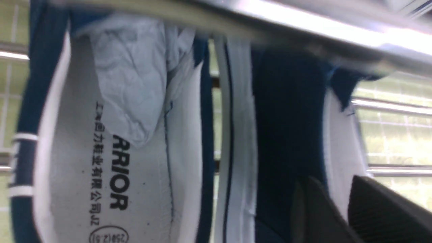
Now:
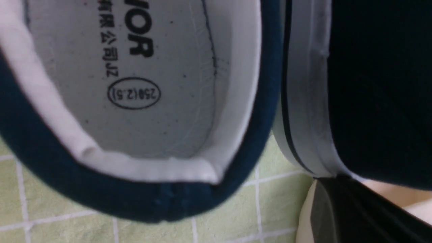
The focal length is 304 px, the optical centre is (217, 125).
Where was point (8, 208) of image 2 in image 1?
out of view
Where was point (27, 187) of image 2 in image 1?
out of view
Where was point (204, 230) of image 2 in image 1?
out of view
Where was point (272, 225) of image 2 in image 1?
out of view
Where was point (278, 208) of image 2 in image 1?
out of view
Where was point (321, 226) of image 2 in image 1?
on the gripper
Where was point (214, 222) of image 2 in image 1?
out of view
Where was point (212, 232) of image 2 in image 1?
out of view
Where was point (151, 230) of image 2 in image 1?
out of view
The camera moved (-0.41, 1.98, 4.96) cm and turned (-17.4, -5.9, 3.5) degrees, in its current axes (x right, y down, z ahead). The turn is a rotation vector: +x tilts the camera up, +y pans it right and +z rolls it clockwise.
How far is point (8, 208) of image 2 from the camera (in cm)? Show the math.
In image 1: out of view, so can't triangulate
Depth ≈ 17.3 cm
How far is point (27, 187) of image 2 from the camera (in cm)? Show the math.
In image 1: out of view, so can't triangulate
Depth ≈ 17.6 cm
